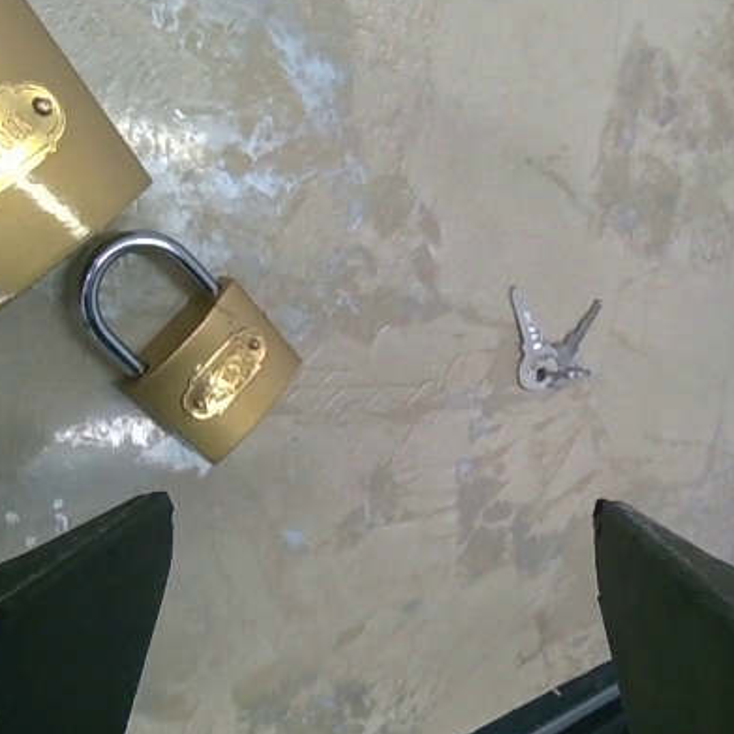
Operator: How much distance separates the camera from the brass padlock located at (216,367) in millimeters? Return JSON.
Robot: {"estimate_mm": 177}
Operator: How far left or right should I steer the arm to line up with the brass padlock located at (216,367) in millimeters? Return JSON. Count left as positive.
Robot: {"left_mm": 40}
